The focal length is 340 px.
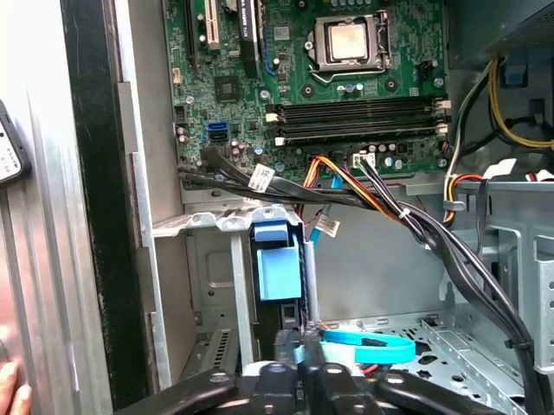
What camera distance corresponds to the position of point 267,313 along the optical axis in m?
0.180

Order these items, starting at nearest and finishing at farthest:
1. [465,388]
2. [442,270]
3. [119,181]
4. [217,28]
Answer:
[119,181] < [465,388] < [217,28] < [442,270]

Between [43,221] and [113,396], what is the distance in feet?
0.765

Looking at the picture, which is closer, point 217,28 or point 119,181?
point 119,181

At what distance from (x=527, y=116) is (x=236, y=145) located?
0.275m

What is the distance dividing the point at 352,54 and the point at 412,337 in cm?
26.1

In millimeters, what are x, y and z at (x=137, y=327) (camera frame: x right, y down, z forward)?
(-64, 53, 156)

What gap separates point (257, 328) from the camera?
181 millimetres

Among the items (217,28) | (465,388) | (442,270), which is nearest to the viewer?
(465,388)

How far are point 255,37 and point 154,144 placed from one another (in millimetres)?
105

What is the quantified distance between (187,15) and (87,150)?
19.7 centimetres

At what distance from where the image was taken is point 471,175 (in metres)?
0.283

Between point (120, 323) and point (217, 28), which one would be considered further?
point (217, 28)

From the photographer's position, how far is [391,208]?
0.260 m

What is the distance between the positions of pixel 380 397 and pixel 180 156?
0.844 feet

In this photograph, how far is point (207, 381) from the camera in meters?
0.099

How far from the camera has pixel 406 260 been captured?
13.35 inches

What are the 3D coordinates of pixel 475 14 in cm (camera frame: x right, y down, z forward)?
(15.9, -15.8, 27.1)

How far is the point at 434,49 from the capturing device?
0.999 feet

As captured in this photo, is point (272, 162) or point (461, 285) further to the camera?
point (272, 162)

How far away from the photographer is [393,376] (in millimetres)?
104

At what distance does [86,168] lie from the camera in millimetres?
149

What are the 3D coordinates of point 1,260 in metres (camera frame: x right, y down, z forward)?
(-0.265, 0.047, 0.325)
